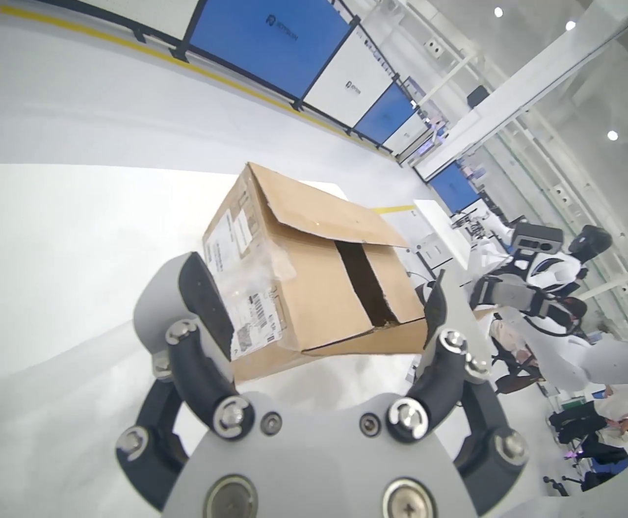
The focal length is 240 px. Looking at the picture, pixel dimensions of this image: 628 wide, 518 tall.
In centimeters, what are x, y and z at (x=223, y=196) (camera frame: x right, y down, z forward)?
(-19.1, -12.4, 46.3)

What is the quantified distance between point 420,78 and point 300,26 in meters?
4.185

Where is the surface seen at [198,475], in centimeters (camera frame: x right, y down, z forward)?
(-2.6, 4.7, 4.8)

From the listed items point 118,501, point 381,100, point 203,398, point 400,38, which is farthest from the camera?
point 400,38

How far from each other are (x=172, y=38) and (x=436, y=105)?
5434 millimetres

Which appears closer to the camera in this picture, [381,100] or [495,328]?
[495,328]

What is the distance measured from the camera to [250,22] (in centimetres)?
180.5

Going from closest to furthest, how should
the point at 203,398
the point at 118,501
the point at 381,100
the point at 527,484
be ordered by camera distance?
the point at 203,398, the point at 118,501, the point at 527,484, the point at 381,100

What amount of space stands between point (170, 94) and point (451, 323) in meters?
2.077

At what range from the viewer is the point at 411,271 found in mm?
2680

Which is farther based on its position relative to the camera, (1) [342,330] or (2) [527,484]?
(2) [527,484]

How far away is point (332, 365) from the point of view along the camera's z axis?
16.66 inches

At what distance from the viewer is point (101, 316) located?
24.8 cm

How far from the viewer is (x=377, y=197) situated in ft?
10.705

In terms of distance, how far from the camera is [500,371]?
264.1 cm

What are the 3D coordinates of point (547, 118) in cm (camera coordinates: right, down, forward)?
(481.3, -296.5, 451.0)

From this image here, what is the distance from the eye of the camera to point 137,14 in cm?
142.4

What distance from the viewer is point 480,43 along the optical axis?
4.277 meters

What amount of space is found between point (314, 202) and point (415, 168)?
249.76 inches

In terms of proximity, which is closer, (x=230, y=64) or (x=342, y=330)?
(x=342, y=330)

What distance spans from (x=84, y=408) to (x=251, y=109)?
2.500m

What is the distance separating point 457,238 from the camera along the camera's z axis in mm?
1854

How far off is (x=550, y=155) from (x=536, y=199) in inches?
38.44
